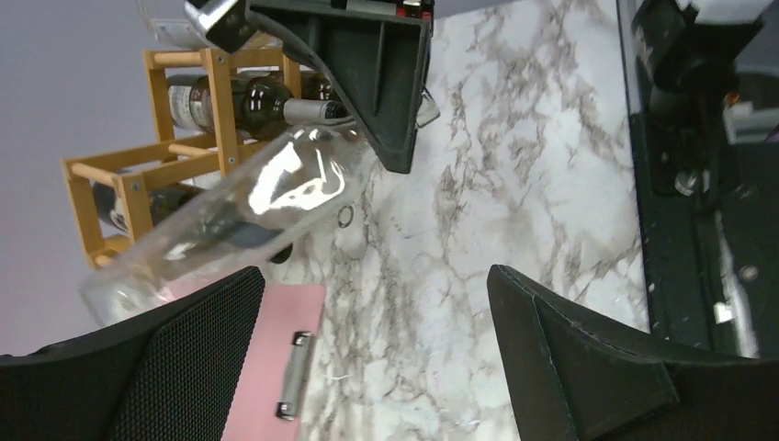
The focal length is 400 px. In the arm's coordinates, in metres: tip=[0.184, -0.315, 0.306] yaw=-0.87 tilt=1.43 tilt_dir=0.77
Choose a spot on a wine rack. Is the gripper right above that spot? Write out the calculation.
Wine rack: pixel (95, 169)
Spot straight below the gripper: (502, 388)
Gap right in the picture: about -0.327 m
Gap up in the picture: about 0.187 m
Picture right, in the arm's axes = (cos(yaw), sin(yaw)) = (cos(-0.87), sin(-0.87)) = (0.645, -0.764)
Picture up, in the arm's axes = (-sin(yaw), cos(yaw)) = (0.764, 0.645)
Move = gap right * picture right + gap up * picture up = -0.327 * (0.645, -0.764) + 0.187 * (0.764, 0.645) = (-0.068, 0.370) m
Target = tip + move = (0.184, -0.315) + (-0.068, 0.370) = (0.116, 0.055) m
Distance to move = sqrt((-0.068)^2 + 0.370^2) = 0.376 m
Lined up (within 0.02 m)? 0.376 >= 0.02, so no
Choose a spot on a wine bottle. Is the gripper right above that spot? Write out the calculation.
Wine bottle: pixel (266, 107)
Spot straight below the gripper: (502, 388)
Gap right in the picture: about -0.189 m
Gap up in the picture: about 0.278 m
Picture right, in the arm's axes = (cos(yaw), sin(yaw)) = (cos(-0.87), sin(-0.87)) = (0.645, -0.764)
Picture up, in the arm's axes = (-sin(yaw), cos(yaw)) = (0.764, 0.645)
Move = gap right * picture right + gap up * picture up = -0.189 * (0.645, -0.764) + 0.278 * (0.764, 0.645) = (0.090, 0.324) m
Target = tip + move = (0.184, -0.315) + (0.090, 0.324) = (0.274, 0.009) m
Distance to move = sqrt(0.090^2 + 0.324^2) = 0.336 m
Lined up (within 0.02 m)? 0.336 >= 0.02, so no
